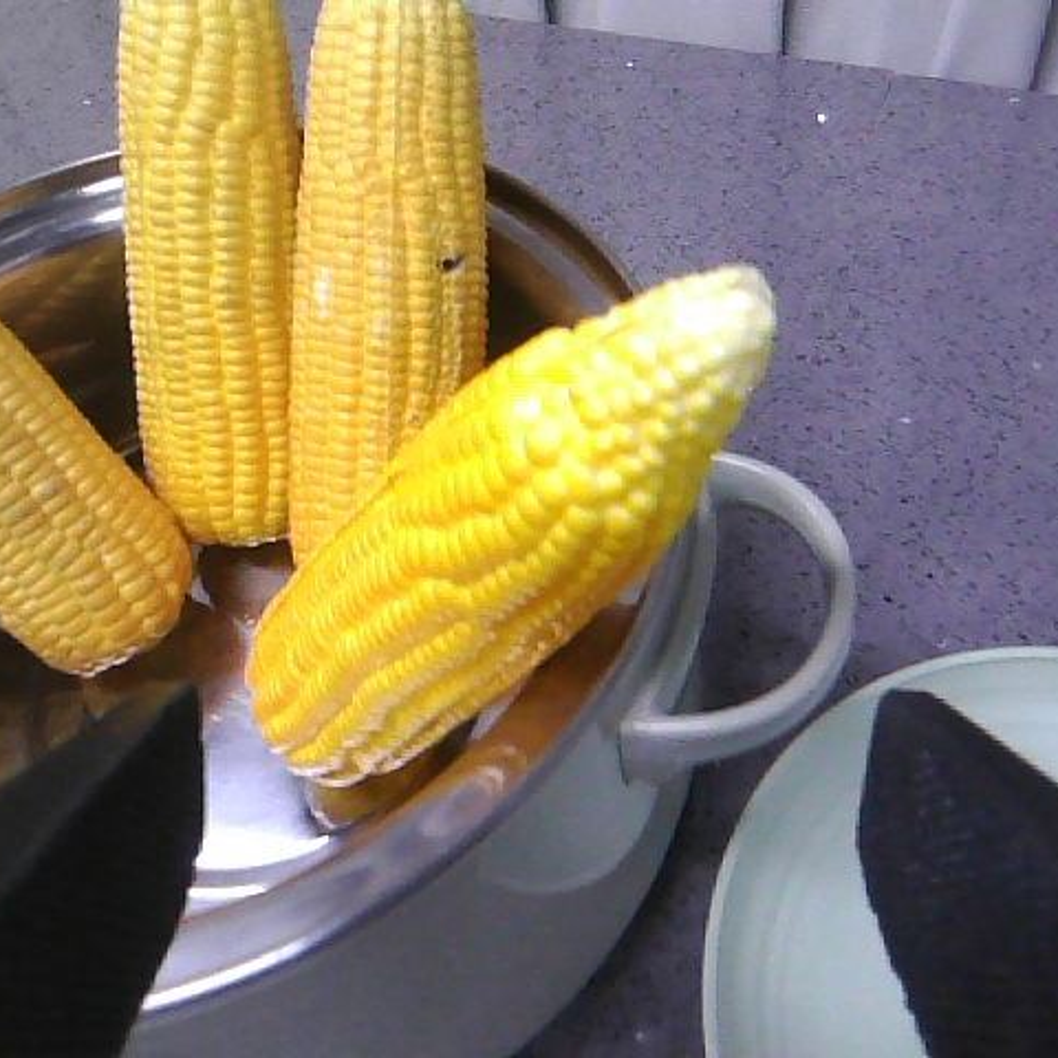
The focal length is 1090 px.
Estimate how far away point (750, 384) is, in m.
0.158
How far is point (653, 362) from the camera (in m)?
0.157
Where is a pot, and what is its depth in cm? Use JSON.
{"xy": [435, 926], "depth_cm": 20.3}
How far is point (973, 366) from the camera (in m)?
0.435
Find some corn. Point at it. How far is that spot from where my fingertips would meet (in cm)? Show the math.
Where the fingertips would meet: at (547, 768), depth ≈ 12.0 cm
Corn: at (547, 486), depth ≈ 16.9 cm
Forward = object depth - fingertip depth = 16.9 - 12.0 = 4.9 cm
Right of the fingertips ≈ 0.0 cm
Down from the fingertips ≈ -3.1 cm
Straight-line distance = sqrt(forward^2 + right^2 + down^2) = sqrt(4.9^2 + 0.0^2 + (-3.1)^2) = 5.8 cm
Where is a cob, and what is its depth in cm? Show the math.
Location: (208, 137)
Edge pixels: (128, 272), (289, 272)
Size in pixels = 289 - 128 = 161 px
Actual size ≈ 4.2 cm
Depth = focal length * actual size / size in pixels = 1090 * 4.2 / 161 = 28.4 cm
